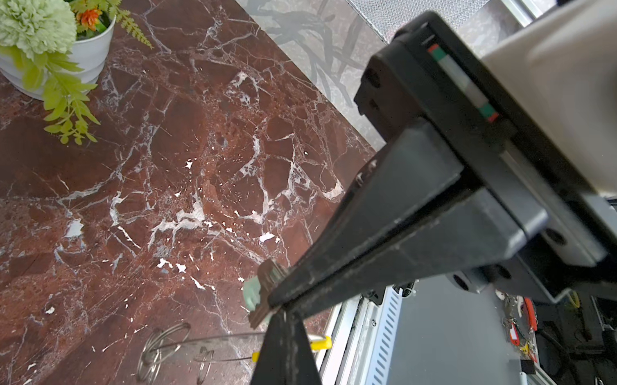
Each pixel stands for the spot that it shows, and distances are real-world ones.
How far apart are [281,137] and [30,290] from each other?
1.340ft

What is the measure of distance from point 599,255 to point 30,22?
361mm

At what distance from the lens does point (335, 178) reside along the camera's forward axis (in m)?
0.59

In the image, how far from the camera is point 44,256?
268mm

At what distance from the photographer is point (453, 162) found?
8.7 centimetres

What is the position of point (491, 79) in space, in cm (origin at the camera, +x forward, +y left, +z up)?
(9.3, -5.9, 3.5)

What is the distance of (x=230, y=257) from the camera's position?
0.39 meters

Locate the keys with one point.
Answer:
(263, 289)

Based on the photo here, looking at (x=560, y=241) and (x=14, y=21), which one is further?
(x=14, y=21)

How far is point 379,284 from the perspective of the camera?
9.4 centimetres

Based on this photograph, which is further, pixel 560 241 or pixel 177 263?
pixel 177 263

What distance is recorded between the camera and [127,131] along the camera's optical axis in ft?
1.20

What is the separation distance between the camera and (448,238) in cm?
8.8

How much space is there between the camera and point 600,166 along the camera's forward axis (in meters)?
0.08

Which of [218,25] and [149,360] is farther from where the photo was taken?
[218,25]

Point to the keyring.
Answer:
(155, 355)

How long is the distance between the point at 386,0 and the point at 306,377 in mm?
656

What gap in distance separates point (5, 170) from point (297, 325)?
1.240 ft

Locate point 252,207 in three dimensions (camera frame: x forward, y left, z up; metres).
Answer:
(0.442, 0.092, -0.021)
